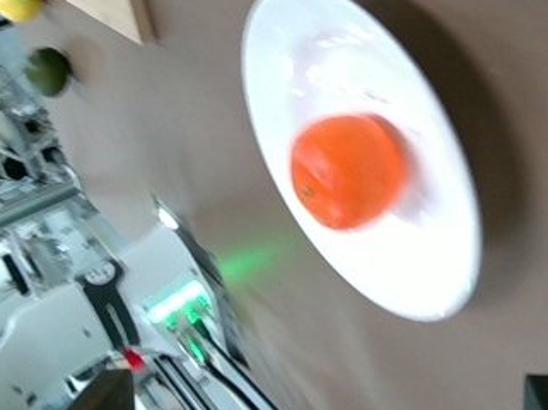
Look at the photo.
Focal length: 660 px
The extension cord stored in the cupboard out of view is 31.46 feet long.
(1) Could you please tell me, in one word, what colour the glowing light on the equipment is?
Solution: Green
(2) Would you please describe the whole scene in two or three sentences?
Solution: A round white plate holding an orange-coloured fruit sits on a plain brownish surface. Robotic equipment with cables and a glowing green light is at the lower left. A dark green round item, part of something yellow and a piece of light wood are near the upper left.
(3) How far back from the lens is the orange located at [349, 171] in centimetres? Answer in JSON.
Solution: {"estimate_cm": 38.1}
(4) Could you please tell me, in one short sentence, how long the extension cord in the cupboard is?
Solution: The extension cord is 31.46 feet long.
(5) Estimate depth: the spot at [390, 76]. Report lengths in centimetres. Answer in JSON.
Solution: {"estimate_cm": 37.0}
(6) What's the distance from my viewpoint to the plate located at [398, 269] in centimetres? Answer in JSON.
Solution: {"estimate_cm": 43.4}
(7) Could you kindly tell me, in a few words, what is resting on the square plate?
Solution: The plate is round; it holds a fruit.
